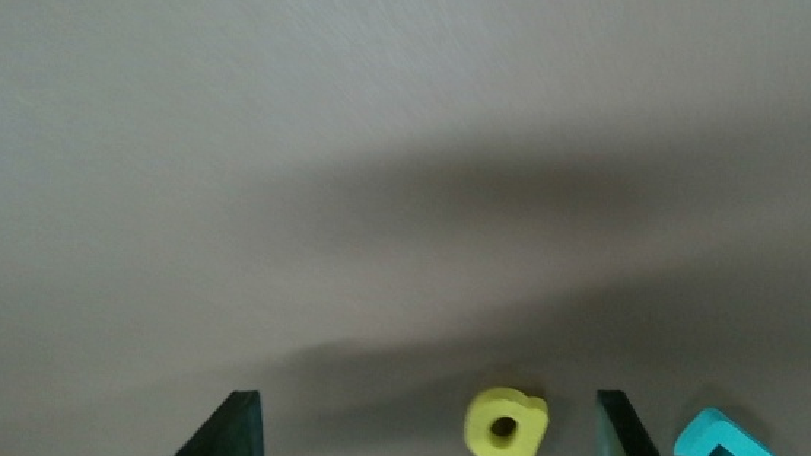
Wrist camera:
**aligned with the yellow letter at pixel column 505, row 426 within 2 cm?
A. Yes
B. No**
B

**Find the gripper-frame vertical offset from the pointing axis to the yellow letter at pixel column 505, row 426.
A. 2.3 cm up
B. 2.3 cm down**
B

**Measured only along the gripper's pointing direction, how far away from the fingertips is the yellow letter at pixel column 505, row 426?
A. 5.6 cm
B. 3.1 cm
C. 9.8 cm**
B

